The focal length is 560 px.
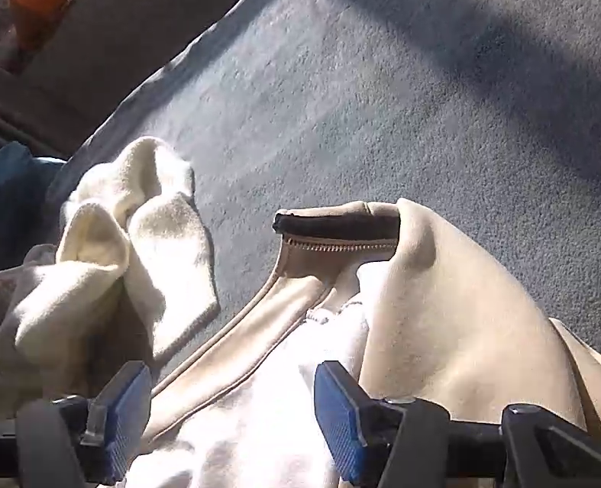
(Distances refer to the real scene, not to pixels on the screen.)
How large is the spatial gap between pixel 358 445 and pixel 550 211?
0.240m

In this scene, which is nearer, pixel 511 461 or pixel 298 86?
pixel 511 461

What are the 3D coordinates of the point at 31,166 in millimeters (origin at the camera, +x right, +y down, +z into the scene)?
(-508, -150, 998)

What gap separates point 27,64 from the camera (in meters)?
1.593

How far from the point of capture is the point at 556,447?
0.274ft

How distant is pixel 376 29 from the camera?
0.499m

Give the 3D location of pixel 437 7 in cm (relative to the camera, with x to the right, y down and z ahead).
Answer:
(11.9, -19.8, 44.7)

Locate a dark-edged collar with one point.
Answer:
(333, 224)

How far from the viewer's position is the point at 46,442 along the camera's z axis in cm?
7.5

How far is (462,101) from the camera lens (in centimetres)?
37.9

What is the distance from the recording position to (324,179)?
0.451 metres

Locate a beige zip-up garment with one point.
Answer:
(453, 311)

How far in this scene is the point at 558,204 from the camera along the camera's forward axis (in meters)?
0.291

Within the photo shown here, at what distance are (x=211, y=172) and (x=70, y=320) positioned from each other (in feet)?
0.693

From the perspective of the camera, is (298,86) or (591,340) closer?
(591,340)

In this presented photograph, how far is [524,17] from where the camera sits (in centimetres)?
36.8

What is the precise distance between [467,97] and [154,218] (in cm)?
34.6

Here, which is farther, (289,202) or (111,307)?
(111,307)

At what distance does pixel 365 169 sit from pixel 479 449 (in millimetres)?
346
